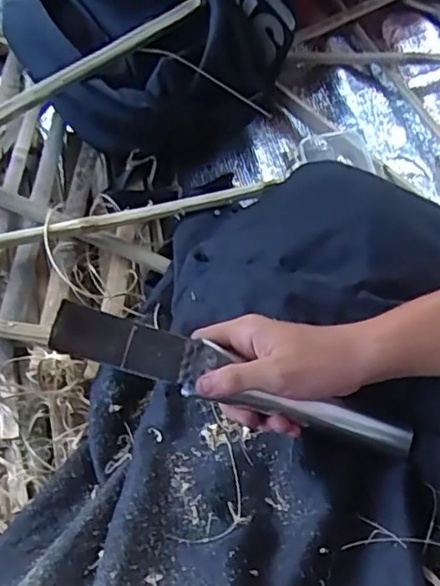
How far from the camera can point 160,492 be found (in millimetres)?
423

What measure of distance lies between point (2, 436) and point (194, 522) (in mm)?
224

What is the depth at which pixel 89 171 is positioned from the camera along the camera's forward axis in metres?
0.740

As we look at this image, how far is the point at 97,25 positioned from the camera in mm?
851

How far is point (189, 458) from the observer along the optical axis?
1.491 ft

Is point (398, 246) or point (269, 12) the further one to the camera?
point (269, 12)

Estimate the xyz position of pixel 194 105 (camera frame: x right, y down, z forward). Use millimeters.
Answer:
(-30, -222, 754)

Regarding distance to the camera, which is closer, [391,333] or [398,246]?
[391,333]

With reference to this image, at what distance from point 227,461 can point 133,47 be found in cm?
54.2

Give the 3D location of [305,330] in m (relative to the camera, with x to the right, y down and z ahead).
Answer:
(0.059, 0.027, 0.404)

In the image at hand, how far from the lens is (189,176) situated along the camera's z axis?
30.76 inches

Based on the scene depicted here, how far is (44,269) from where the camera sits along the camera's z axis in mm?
642

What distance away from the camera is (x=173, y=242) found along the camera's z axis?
0.664 meters

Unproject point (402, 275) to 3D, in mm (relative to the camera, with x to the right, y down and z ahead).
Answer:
(143, -13, 461)

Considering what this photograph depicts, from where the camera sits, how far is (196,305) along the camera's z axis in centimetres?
53.8

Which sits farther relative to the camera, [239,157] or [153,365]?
[239,157]

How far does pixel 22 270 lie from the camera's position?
637 mm

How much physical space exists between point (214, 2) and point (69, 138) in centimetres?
24.5

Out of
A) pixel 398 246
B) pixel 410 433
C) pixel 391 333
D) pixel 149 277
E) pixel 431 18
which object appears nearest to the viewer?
pixel 391 333

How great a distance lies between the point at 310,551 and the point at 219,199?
434 mm

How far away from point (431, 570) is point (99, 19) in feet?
2.557

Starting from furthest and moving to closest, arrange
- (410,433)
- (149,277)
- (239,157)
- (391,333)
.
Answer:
(239,157)
(149,277)
(410,433)
(391,333)

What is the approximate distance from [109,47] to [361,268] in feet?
1.496
